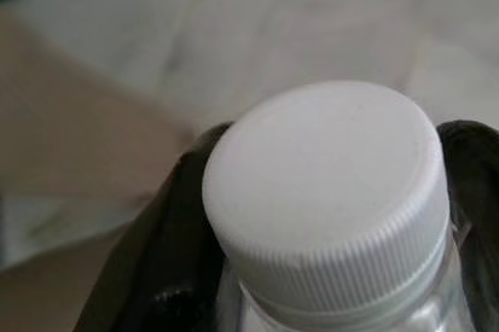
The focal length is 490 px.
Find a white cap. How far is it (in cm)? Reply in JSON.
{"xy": [325, 191], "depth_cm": 6.3}
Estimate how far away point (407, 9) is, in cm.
75.6
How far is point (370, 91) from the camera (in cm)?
7.7
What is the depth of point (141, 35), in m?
0.816
